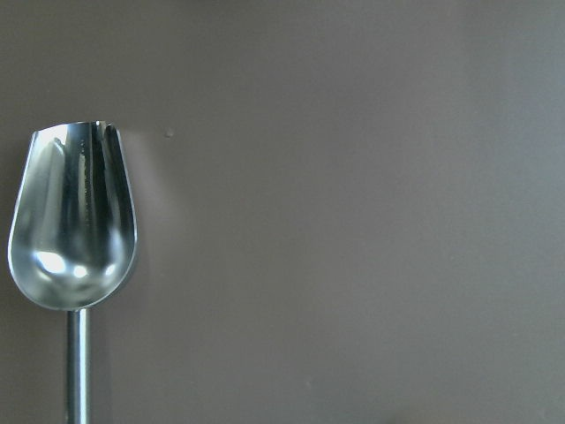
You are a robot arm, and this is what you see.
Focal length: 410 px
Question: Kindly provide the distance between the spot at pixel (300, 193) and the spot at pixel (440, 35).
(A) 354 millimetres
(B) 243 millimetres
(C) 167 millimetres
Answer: (C) 167 millimetres

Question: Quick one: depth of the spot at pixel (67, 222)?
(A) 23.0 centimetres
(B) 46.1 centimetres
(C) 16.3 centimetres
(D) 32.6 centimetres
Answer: (D) 32.6 centimetres

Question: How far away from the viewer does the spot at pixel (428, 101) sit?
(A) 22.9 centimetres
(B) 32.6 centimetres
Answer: (B) 32.6 centimetres

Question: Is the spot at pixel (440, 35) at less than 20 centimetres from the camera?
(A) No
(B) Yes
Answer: (A) No

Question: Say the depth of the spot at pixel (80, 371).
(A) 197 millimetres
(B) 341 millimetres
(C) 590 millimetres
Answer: (B) 341 millimetres

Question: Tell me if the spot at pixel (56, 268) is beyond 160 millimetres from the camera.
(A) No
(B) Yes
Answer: (B) Yes

